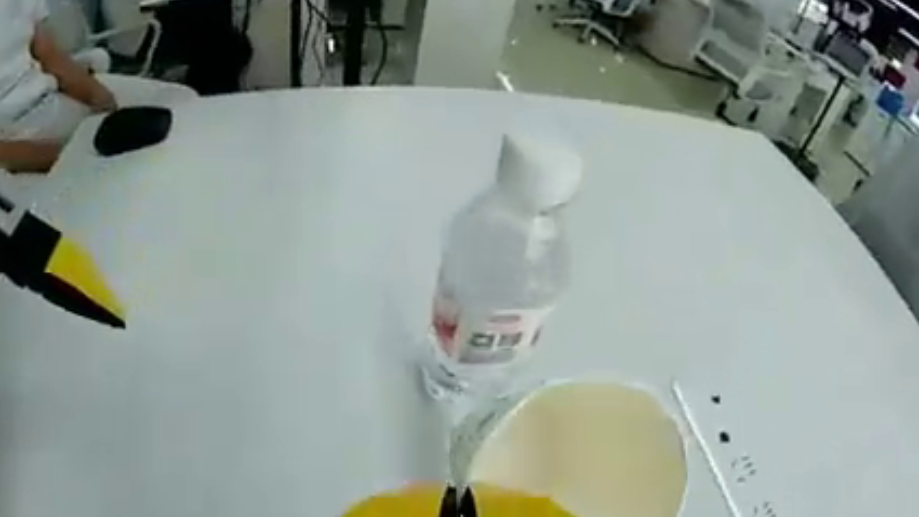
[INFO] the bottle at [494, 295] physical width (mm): 64
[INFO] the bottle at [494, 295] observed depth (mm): 221
